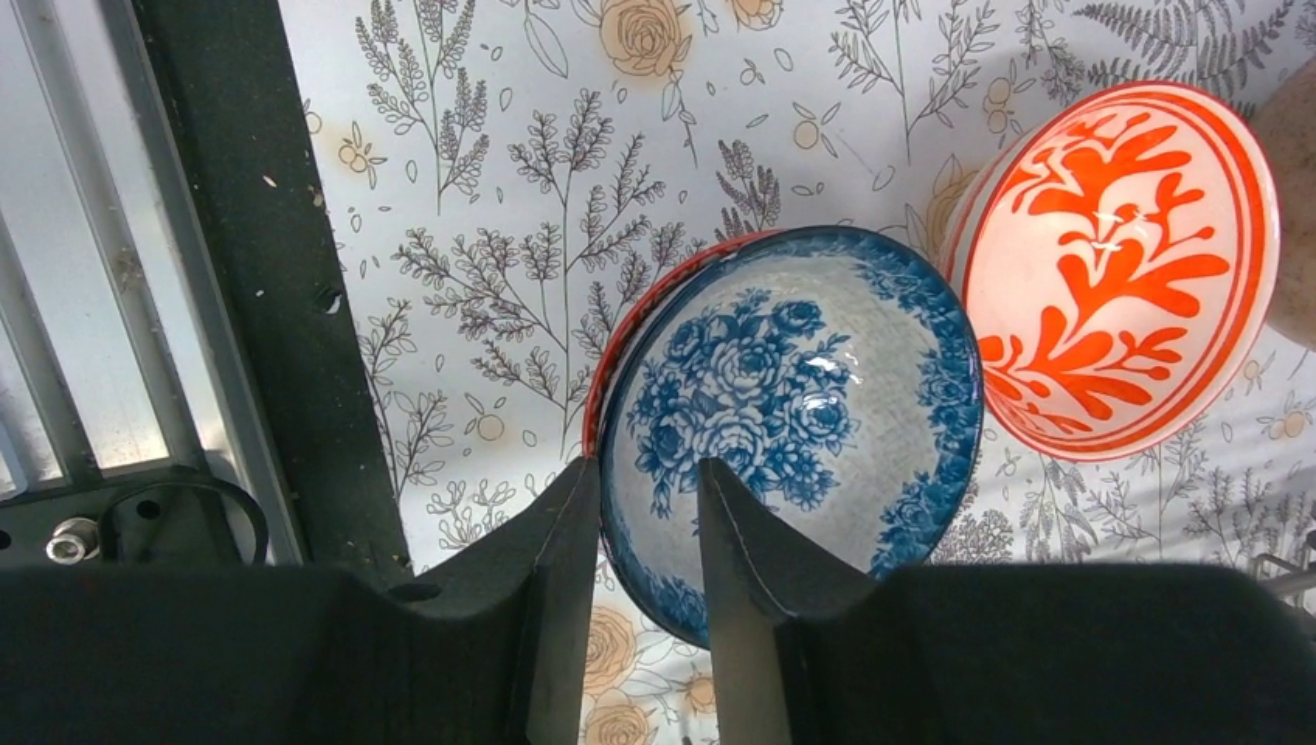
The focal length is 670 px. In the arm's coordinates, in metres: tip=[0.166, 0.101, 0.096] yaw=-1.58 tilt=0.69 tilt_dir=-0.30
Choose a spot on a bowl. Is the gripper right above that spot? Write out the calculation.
Bowl: at (801, 373)
Spot straight below the gripper: (621, 416)
Gap right in the picture ≈ 0.062 m
Gap up in the picture ≈ 0.006 m
Picture right, in the arm's axes = (cos(yaw), sin(yaw)) = (cos(-1.58), sin(-1.58)) = (-0.009, -1.000)
Picture up, in the arm's axes = (-sin(yaw), cos(yaw)) = (1.000, -0.009)
Move = gap right × picture right + gap up × picture up = 0.062 × (-0.009, -1.000) + 0.006 × (1.000, -0.009) = (0.005, -0.062) m
Goal = tip + move = (0.166, 0.101) + (0.005, -0.062) = (0.171, 0.039) m
Distance to move = √(0.005² + (-0.062)²) = 0.062 m
Lined up (within 0.02 m)? 0.062 ≥ 0.02, so no
